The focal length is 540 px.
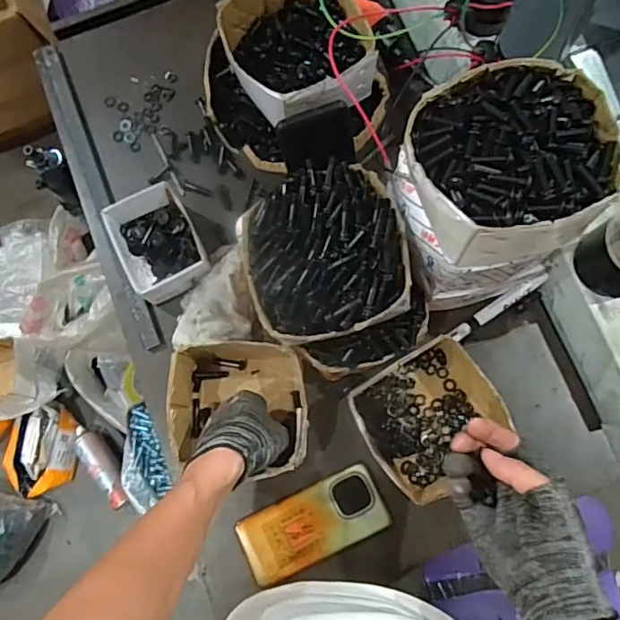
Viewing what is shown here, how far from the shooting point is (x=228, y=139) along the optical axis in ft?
2.144

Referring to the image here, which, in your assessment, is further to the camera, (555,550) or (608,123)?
(608,123)

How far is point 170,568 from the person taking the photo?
15.93 inches

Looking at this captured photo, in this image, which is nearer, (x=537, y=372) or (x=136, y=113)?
(x=537, y=372)

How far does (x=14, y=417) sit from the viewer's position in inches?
47.81

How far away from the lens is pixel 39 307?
3.087 ft

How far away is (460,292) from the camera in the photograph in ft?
1.849

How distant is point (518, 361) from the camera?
638mm

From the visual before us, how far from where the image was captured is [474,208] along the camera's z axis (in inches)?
16.60

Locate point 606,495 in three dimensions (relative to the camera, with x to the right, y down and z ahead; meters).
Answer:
(0.680, 0.425, 1.249)

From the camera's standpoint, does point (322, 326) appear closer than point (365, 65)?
Yes

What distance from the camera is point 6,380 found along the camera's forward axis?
1257mm

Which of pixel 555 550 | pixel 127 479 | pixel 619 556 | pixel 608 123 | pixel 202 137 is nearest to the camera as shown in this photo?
pixel 555 550

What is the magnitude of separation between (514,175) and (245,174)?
376mm

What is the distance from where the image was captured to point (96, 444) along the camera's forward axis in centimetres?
124.0

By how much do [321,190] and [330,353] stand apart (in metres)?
0.175

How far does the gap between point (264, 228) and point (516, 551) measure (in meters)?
0.347

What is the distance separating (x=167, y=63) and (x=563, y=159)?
547 millimetres

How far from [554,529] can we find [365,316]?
0.223m

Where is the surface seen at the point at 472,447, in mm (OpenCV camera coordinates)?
(134, 113, 447)

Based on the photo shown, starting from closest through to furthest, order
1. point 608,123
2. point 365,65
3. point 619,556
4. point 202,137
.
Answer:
point 608,123 < point 365,65 < point 202,137 < point 619,556

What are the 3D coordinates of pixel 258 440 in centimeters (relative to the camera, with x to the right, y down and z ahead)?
(-4.9, 12.3, 51.5)

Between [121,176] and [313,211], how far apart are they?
0.330 metres
